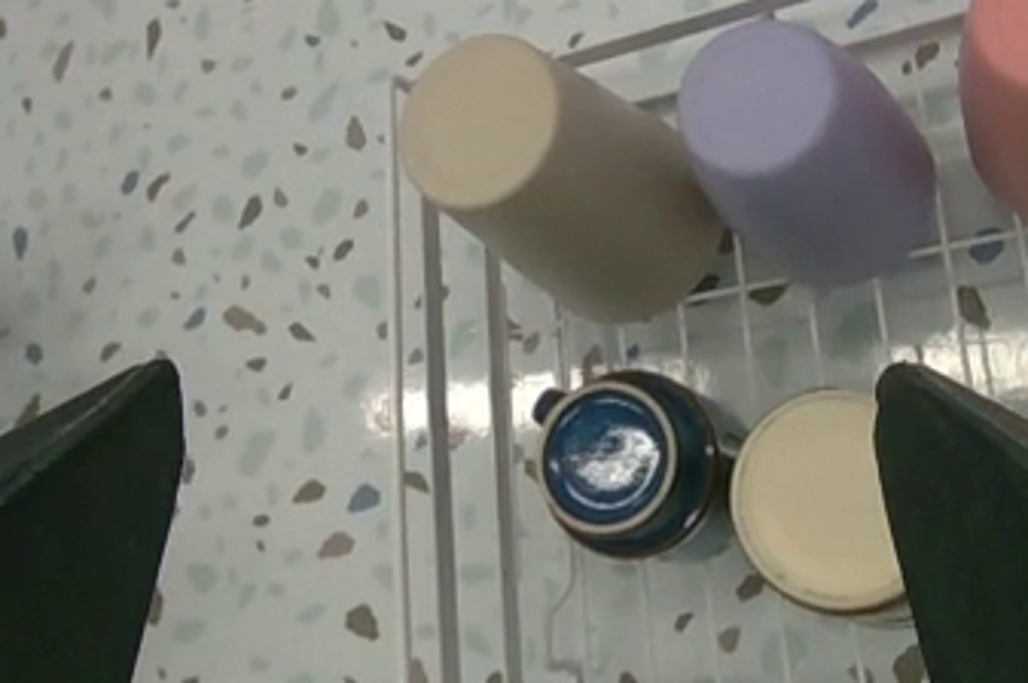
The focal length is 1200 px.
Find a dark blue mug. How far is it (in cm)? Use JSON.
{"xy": [639, 455], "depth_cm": 39.0}
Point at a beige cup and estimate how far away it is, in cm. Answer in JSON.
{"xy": [556, 169], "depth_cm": 38.3}
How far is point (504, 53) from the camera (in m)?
0.390
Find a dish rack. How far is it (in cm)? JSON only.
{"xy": [562, 669], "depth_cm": 51.2}
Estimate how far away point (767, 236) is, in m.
0.407
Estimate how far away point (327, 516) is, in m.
0.583
